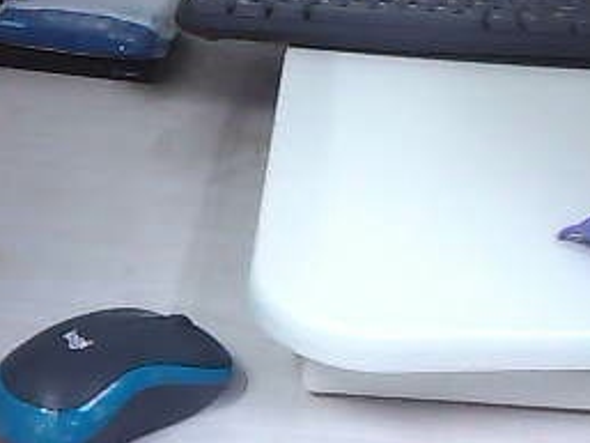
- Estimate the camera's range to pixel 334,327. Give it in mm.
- Roughly 376 mm.
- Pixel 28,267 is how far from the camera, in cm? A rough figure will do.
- Roughly 51 cm.
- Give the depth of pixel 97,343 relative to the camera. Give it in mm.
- Roughly 387 mm.
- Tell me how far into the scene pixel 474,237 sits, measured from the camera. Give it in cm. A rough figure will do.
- Roughly 45 cm.
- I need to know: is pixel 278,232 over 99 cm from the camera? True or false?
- False.
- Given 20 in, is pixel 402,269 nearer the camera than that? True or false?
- True.
